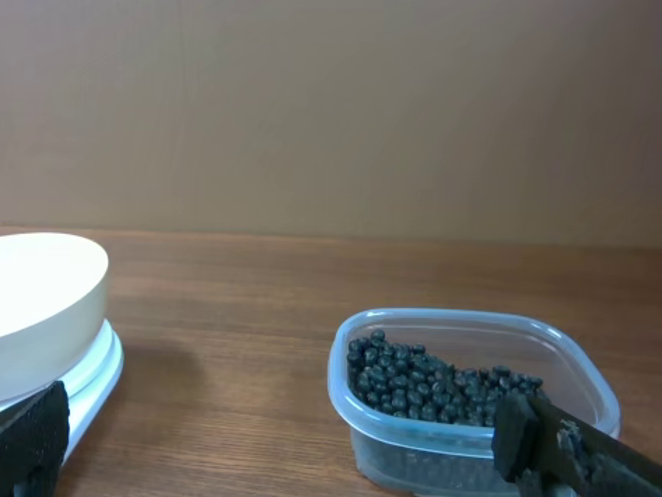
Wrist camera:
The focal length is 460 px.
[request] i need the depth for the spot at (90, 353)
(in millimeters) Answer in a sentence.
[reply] The distance from the camera to the spot at (90, 353) is 321 mm.
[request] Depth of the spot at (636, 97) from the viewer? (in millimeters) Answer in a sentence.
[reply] The range from the camera to the spot at (636, 97) is 541 mm.
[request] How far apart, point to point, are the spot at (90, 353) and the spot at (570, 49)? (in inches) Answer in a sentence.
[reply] As the crow flies, the spot at (90, 353) to the spot at (570, 49) is 22.4 in.
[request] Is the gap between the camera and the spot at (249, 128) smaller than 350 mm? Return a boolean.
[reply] false
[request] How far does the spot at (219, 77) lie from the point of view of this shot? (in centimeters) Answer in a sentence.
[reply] The distance from the camera to the spot at (219, 77) is 55.1 cm.
